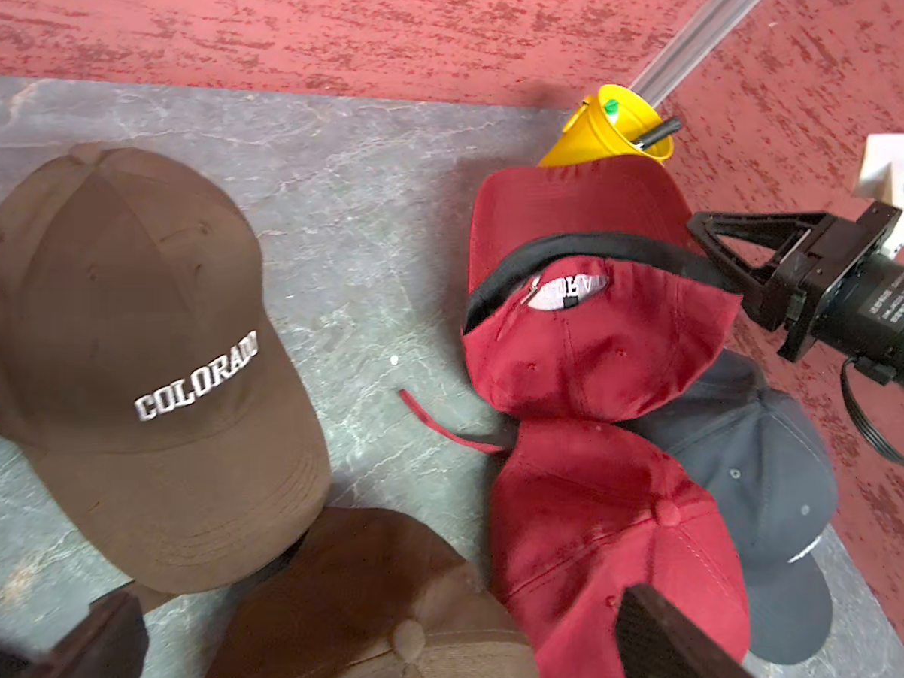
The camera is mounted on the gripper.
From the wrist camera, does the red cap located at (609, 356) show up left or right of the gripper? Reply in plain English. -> With respect to the fingers, the red cap located at (609, 356) is located on the right.
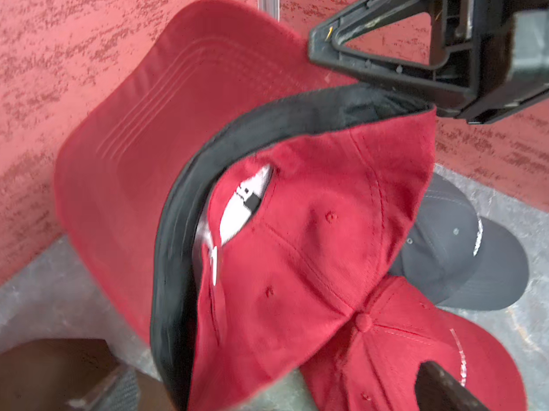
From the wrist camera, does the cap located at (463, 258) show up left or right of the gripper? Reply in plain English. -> With respect to the fingers, the cap located at (463, 258) is located on the right.
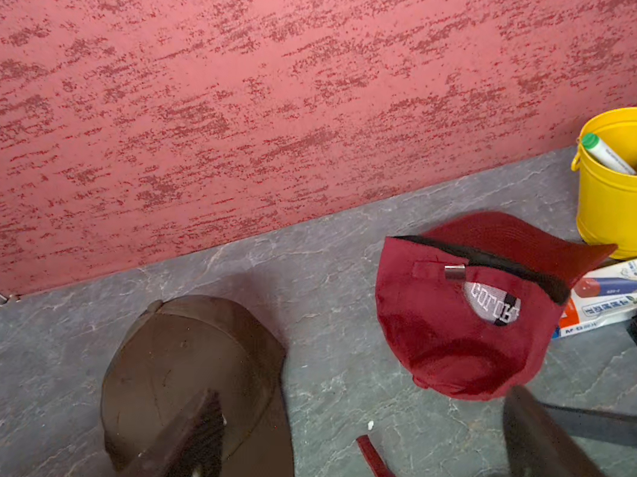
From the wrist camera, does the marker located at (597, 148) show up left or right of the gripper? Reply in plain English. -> With respect to the fingers, the marker located at (597, 148) is located on the right.
